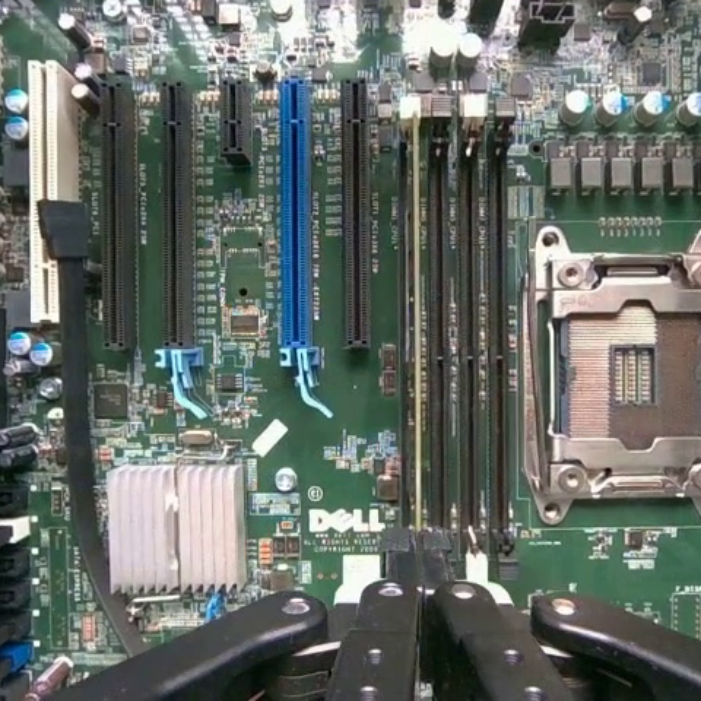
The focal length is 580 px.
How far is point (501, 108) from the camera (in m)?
0.181
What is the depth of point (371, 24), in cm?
20.0
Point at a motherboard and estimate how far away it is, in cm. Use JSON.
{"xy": [424, 346], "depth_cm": 19.8}
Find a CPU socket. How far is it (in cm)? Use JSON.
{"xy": [633, 336], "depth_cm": 19.7}
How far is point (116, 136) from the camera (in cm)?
19.1
